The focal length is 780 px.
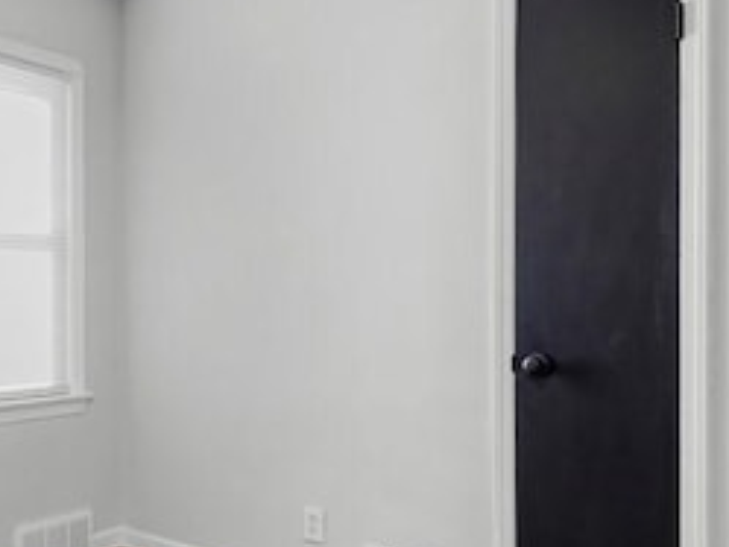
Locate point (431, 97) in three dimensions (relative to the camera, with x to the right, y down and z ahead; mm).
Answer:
(188, -610, 2958)

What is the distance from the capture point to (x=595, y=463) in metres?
2.61

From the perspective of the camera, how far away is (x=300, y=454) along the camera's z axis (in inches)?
125

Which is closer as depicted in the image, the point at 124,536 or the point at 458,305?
the point at 458,305

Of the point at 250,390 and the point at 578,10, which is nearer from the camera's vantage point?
the point at 578,10

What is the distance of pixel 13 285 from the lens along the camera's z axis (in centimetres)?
311

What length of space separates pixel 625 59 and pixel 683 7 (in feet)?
0.60

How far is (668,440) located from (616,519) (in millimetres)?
281

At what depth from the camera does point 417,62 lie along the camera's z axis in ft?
9.83

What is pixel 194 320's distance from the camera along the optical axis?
3448 mm

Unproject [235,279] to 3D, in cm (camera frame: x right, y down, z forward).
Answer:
(-58, 3, 335)

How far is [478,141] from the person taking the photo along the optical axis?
2.87 meters

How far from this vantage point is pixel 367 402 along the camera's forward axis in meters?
3.04

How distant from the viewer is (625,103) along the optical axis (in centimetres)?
263

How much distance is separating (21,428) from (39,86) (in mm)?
1528

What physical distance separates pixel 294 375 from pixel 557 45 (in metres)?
1.48

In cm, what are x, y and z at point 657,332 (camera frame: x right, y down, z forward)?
(78, 18, 256)

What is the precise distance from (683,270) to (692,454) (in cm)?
52

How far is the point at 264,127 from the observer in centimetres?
330

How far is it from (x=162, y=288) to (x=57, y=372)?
0.64 metres
